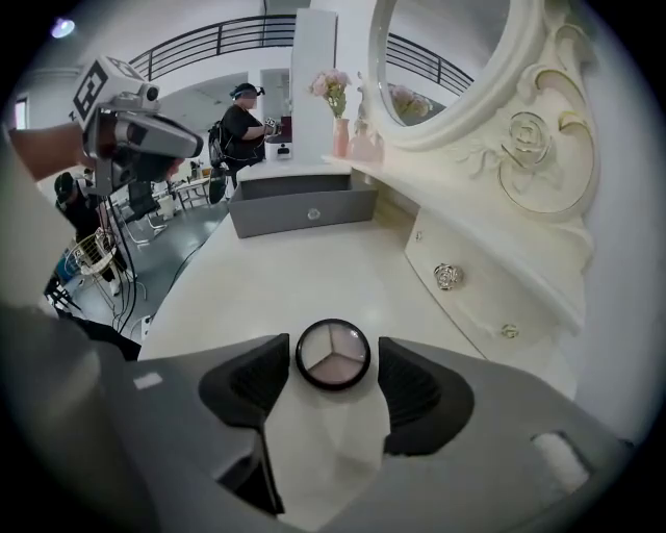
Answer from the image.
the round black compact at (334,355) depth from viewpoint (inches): 3.9
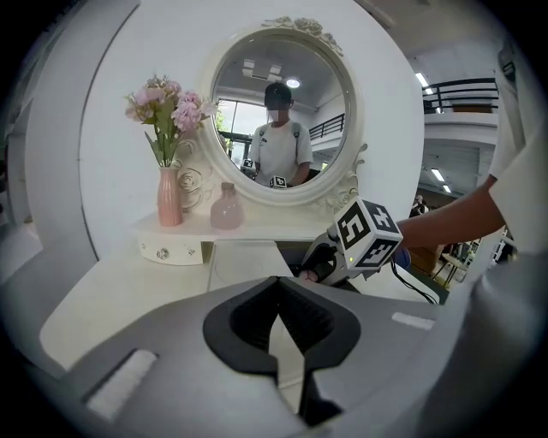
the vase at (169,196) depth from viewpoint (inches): 9.0
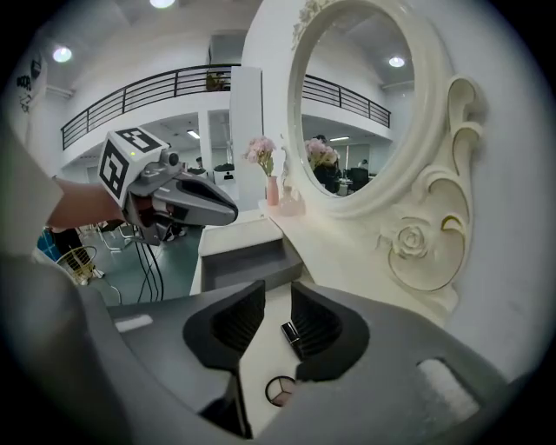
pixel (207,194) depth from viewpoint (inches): 7.0
